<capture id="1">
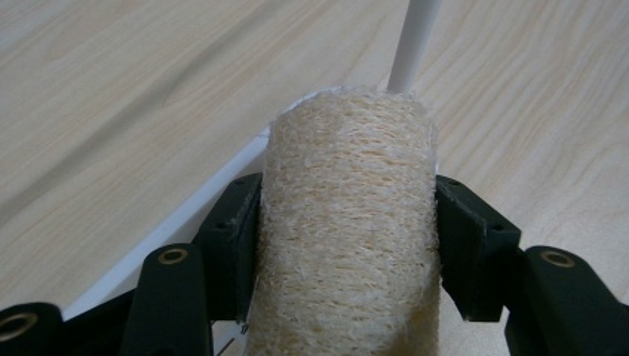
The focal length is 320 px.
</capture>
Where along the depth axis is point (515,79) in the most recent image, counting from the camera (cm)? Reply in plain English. Close to 15.1 centimeters.
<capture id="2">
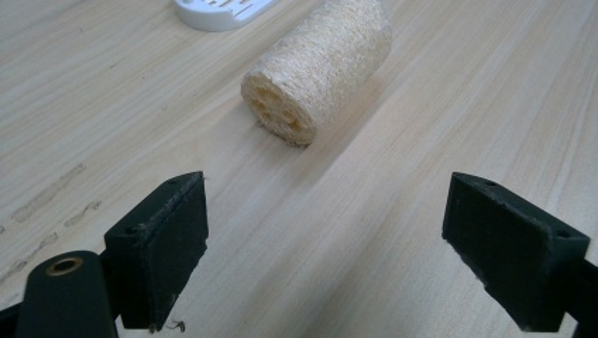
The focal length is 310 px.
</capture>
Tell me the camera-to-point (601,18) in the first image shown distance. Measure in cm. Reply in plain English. The camera is 16.5 centimeters from point (601,18) in the first image shown.
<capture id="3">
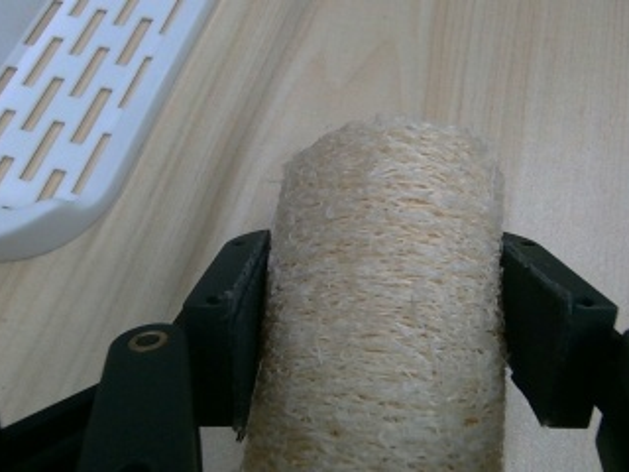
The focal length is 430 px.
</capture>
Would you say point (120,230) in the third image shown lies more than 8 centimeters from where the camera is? yes
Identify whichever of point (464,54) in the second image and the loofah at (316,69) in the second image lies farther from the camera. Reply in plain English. Point (464,54) in the second image is deeper.
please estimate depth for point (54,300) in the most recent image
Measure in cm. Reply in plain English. 12.3 centimeters or so.
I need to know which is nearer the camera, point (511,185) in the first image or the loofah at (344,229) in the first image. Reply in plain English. The loofah at (344,229) in the first image, by the look of it.
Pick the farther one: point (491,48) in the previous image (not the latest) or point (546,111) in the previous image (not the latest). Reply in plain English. That's point (491,48) in the previous image (not the latest).
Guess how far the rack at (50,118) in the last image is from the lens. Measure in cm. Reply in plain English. I'd say 14.4 centimeters.
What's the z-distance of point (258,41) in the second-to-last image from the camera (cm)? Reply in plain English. Approximately 21.7 centimeters.
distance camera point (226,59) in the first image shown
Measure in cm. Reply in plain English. 16.0 centimeters, roughly.
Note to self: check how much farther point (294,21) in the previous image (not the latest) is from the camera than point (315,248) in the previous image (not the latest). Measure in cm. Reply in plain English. Looks like 8.6 centimeters.
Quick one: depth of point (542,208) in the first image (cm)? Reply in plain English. It's 12.8 centimeters away.
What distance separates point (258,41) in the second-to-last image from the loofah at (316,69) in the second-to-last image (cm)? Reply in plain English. They're about 9.6 centimeters apart.
